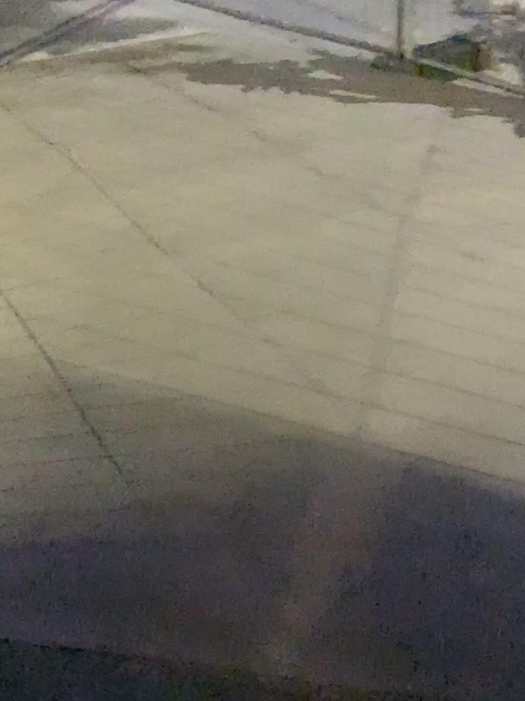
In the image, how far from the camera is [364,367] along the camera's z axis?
9.69 feet

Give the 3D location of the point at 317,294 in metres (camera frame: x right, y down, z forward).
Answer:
(0.17, -0.17, 3.40)

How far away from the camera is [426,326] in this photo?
125 inches

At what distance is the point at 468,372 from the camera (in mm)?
2898

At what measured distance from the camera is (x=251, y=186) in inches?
171

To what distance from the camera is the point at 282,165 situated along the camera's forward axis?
4538 millimetres

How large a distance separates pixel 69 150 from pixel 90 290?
5.17ft

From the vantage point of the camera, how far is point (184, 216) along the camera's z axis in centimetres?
408

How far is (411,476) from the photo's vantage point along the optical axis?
2459 mm

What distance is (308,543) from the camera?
7.36ft

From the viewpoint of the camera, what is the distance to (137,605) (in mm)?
2077

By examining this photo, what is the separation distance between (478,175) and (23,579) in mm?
2752

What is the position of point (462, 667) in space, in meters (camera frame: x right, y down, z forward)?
(0.35, 0.55, 1.89)

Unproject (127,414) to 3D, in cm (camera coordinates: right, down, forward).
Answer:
(-34, 16, 278)

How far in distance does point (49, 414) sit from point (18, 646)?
35.9 inches
